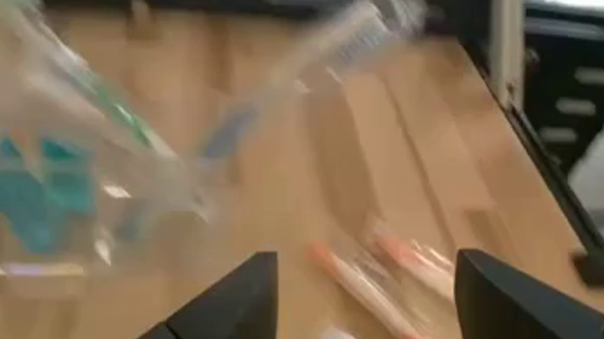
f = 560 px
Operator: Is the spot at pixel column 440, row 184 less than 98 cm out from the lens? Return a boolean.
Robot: True
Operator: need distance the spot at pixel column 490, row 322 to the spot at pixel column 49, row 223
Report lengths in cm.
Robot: 25.4 cm.
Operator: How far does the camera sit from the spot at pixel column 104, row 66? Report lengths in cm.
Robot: 42.4 cm.
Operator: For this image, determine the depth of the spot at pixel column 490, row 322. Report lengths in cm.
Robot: 8.8 cm.
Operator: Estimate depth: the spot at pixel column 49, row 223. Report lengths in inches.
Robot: 11.3 in.
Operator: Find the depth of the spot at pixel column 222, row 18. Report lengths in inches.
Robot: 19.9 in.
